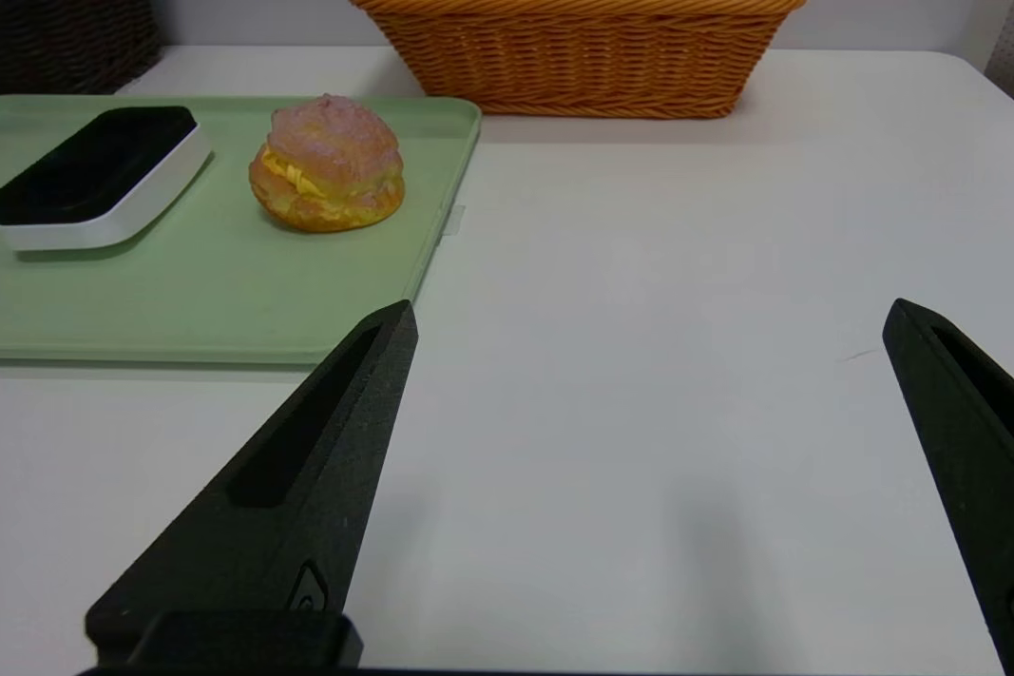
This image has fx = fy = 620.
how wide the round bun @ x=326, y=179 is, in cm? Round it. about 8 centimeters
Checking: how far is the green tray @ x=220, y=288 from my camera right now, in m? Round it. about 0.30 meters
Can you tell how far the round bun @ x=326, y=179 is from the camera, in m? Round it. about 0.32 meters
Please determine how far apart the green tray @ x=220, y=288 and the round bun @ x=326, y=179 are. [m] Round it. about 0.07 meters
